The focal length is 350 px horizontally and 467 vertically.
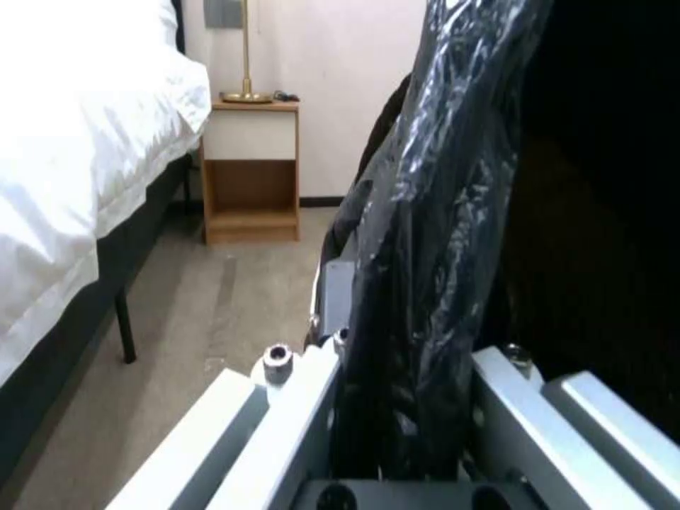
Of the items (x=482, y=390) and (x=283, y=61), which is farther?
(x=283, y=61)

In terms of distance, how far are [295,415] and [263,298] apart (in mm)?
1130

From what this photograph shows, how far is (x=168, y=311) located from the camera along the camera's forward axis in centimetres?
108.4

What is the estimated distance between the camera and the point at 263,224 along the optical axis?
153.4 cm

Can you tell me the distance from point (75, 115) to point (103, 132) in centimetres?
8.3

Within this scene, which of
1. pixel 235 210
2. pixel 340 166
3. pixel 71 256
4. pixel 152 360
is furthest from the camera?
pixel 340 166

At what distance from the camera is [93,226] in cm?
48.3

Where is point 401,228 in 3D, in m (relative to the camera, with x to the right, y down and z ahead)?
(0.014, -0.004, 0.075)

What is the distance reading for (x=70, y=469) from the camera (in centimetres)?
66.0

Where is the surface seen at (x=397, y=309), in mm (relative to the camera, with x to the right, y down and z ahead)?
(14, 9, 80)

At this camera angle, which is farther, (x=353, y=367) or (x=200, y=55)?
(x=200, y=55)

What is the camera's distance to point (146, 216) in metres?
0.97

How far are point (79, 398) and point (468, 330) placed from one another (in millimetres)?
983

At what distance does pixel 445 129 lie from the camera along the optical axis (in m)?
0.07

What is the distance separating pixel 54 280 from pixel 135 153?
13.71 inches

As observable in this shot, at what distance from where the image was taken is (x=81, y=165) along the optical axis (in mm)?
479

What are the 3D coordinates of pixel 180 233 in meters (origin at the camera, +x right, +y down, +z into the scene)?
(-0.716, -0.071, 1.564)

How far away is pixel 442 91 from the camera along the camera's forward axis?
0.247ft

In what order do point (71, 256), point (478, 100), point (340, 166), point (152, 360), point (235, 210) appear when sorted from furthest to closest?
point (340, 166) → point (235, 210) → point (152, 360) → point (71, 256) → point (478, 100)

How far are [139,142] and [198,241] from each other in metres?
0.82

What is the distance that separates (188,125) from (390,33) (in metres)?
1.16

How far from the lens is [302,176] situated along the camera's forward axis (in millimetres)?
1886

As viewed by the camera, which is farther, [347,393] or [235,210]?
[235,210]
